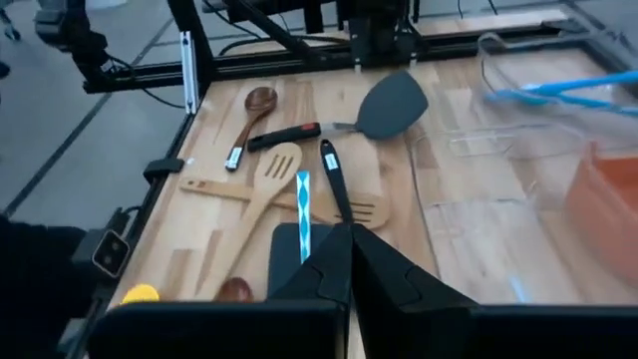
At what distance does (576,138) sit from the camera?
1.491 feet

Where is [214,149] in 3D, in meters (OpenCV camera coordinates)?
(-0.171, -0.051, 0.532)

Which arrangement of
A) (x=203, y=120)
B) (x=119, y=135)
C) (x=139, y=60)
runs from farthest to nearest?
(x=139, y=60)
(x=119, y=135)
(x=203, y=120)

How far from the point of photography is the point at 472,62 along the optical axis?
62.2cm

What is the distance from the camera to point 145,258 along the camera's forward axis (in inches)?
15.75

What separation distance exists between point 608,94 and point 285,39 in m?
0.55

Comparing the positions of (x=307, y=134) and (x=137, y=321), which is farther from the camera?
(x=307, y=134)

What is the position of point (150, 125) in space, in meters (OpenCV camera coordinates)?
(-1.115, -0.364, 2.129)

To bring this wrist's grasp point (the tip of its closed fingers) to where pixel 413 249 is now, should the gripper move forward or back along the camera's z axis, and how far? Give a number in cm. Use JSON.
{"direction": "forward", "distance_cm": 25.9}

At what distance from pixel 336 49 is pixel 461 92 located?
0.880 feet

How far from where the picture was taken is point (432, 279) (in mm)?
67

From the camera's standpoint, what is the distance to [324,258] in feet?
0.25

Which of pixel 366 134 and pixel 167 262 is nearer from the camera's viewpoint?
pixel 167 262

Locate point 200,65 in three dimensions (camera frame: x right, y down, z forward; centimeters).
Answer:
(-24.0, -23.2, 65.4)

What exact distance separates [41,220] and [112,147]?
56.5cm

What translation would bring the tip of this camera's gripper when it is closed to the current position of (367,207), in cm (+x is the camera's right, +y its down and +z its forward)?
(4.9, 1.6, 29.9)

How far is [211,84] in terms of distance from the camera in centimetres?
68.0

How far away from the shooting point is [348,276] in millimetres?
70

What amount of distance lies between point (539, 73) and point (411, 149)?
12.03 inches

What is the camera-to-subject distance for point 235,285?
34.2cm

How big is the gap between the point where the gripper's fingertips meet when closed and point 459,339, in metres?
0.07

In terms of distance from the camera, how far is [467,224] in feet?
1.26

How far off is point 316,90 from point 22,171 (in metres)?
2.25

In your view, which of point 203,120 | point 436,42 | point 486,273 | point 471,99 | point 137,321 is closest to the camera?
point 137,321

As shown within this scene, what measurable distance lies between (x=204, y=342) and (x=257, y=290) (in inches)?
13.45

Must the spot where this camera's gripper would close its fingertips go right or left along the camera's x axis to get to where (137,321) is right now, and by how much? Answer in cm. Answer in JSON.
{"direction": "left", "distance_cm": 3.0}

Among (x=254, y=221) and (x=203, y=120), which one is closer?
(x=254, y=221)
